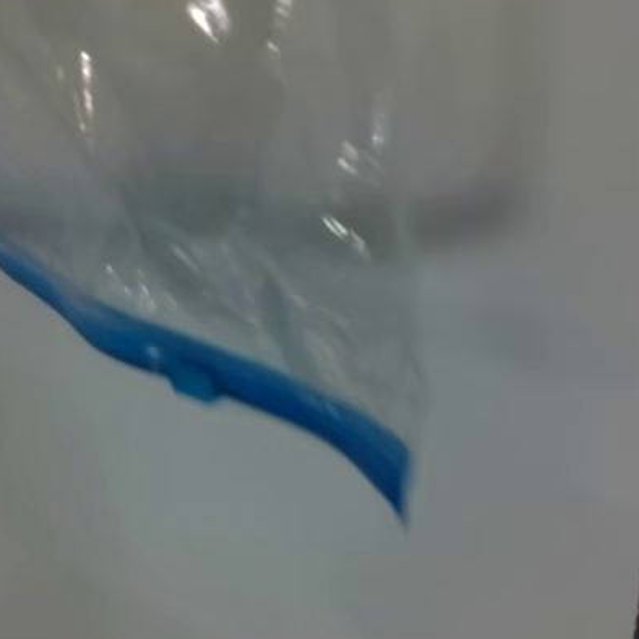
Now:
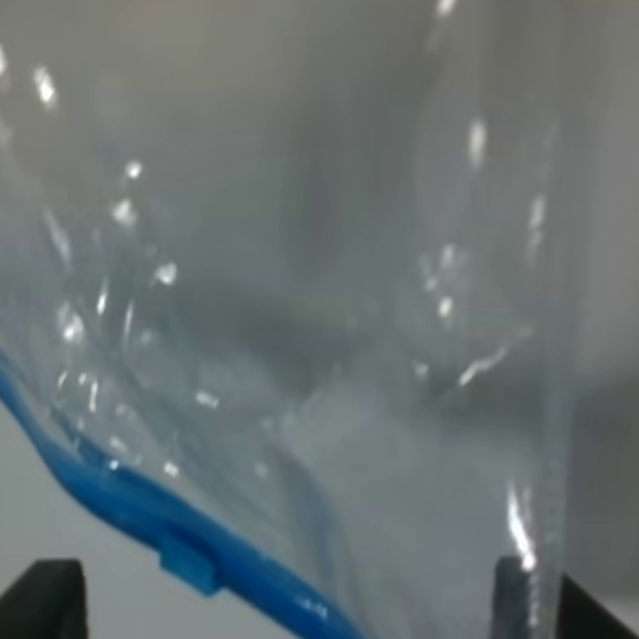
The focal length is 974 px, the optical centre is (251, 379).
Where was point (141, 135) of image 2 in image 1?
[138, 67]
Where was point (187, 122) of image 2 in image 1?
[170, 50]
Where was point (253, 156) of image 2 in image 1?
[218, 68]
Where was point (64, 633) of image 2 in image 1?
on the gripper
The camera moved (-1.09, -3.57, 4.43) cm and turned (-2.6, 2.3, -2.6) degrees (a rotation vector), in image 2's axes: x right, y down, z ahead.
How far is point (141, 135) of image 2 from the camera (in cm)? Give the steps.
Same point in image 1: (138, 67)
Lens distortion: small
Corrected for the turn = (138, 67) rotated by (2.6, -2.3, 2.6) degrees = (112, 10)
Parallax in y = 10 - 135 = -125 px
Pixels from centre = 10 - 379 = -369 px
Depth = (focal length * move down - pixels from centre * move ahead) / parallax = (974 * (-3.57) - (-369) * 4.43) / (-125) = (-3477.18 - (-1634.67)) / (-125) = -1842.51 / (-125) = 14.7 cm
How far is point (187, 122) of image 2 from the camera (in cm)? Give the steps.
Same point in image 1: (170, 50)
Lens distortion: small
Corrected for the turn = (170, 50) rotated by (2.6, -2.3, 2.6) degrees = (145, -6)
Parallax in y = -6 - 122 = -128 px
Pixels from centre = -6 - 379 = -385 px
Depth = (focal length * move down - pixels from centre * move ahead) / parallax = (974 * (-3.57) - (-385) * 4.43) / (-128) = (-3477.18 - (-1705.55)) / (-128) = -1771.63 / (-128) = 13.8 cm
